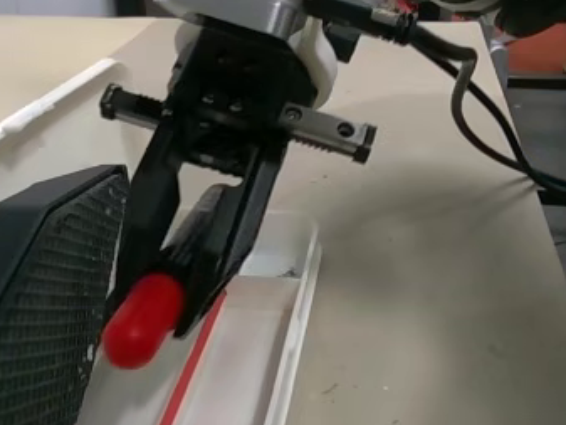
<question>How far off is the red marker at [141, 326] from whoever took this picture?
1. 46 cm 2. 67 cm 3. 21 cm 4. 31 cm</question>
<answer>3</answer>
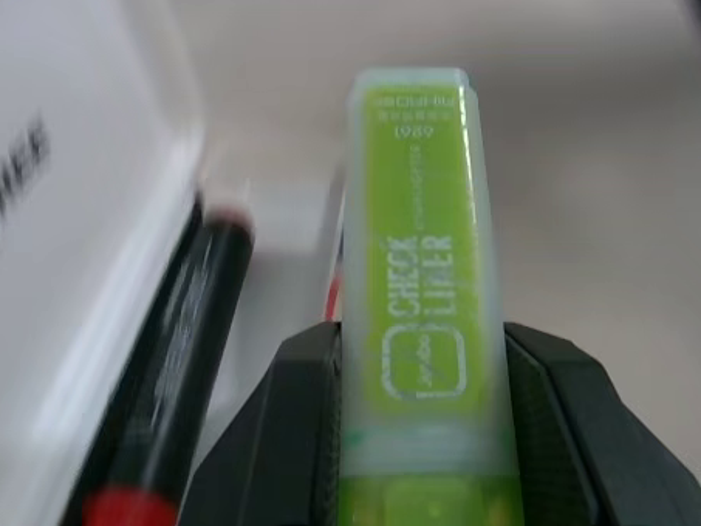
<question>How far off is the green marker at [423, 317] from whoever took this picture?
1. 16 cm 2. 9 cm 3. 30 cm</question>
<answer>2</answer>
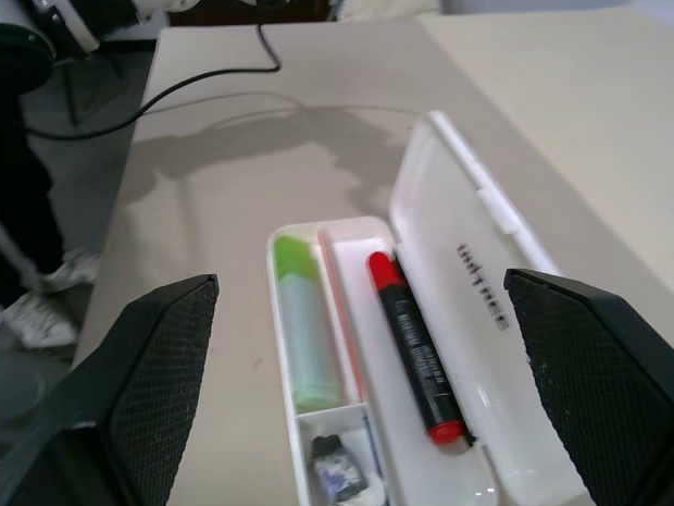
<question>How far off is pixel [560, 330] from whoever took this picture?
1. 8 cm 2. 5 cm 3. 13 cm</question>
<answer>1</answer>
